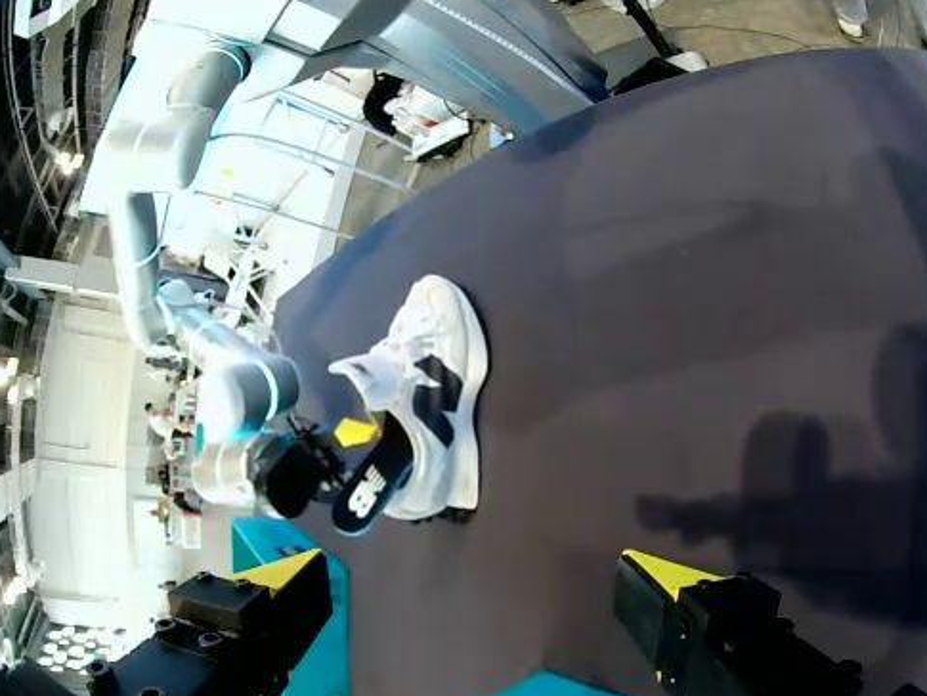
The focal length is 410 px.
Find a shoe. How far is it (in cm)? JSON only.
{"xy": [421, 375], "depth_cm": 41.8}
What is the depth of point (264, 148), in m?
2.80
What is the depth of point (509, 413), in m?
0.43
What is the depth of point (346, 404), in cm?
69.8
